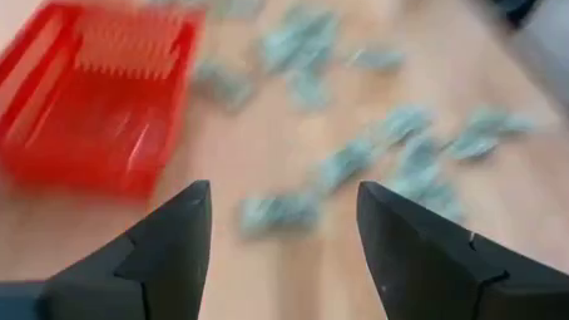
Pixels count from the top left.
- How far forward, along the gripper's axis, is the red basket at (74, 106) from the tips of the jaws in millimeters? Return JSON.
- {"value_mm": 138}
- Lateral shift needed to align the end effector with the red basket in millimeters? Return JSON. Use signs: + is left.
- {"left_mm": 116}
